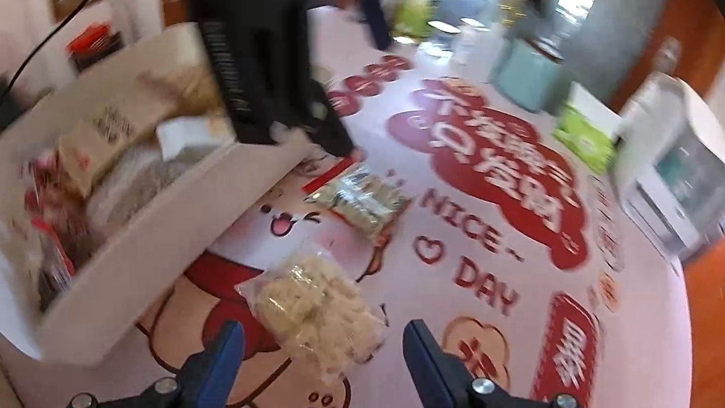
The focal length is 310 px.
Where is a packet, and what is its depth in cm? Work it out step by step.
Location: (312, 307)
Edge pixels: (279, 265), (353, 363)
Span in pixels = √((353 - 279)² + (363 - 265)²) = 123 px
Real span ≈ 8.1 cm
Depth = focal length × real span / span in pixels = 310 × 8.1 / 123 = 20.4 cm
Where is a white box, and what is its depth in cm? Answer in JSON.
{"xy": [144, 257], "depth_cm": 16.0}
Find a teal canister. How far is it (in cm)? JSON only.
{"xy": [527, 75], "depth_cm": 41.0}
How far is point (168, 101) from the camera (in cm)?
23.2
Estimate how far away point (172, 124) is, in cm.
22.3
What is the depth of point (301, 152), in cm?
27.3
